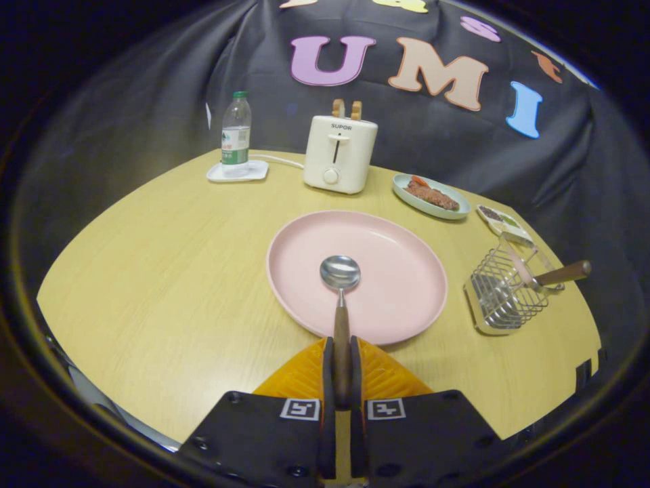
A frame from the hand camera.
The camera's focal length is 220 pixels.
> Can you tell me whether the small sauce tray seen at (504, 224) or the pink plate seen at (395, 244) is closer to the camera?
That would be the pink plate.
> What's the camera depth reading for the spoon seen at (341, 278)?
It's roughly 8.5 inches from the lens.
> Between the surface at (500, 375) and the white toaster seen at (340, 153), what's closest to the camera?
The surface at (500, 375) is in front.
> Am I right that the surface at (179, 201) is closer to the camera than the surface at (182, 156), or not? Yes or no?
Yes.
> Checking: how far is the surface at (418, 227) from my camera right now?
About 14.4 inches.
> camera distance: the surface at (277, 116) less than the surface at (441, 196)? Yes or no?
No.
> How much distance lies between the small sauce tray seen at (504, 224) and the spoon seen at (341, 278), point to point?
My estimate is 20.5 inches.
